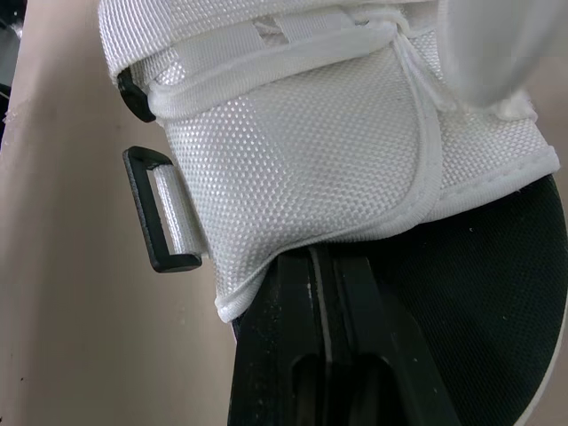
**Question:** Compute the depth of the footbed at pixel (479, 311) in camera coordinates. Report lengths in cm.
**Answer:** It's roughly 8.7 cm from the lens.

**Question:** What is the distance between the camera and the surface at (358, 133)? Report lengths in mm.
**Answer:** 81 mm from the camera.

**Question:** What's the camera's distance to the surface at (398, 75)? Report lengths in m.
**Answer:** Estimated at 0.088 m.

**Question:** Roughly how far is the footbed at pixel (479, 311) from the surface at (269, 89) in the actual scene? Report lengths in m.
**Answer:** About 0.075 m apart.

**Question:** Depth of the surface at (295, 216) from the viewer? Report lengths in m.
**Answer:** About 0.074 m from the camera.

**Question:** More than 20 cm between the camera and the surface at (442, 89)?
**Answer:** No.

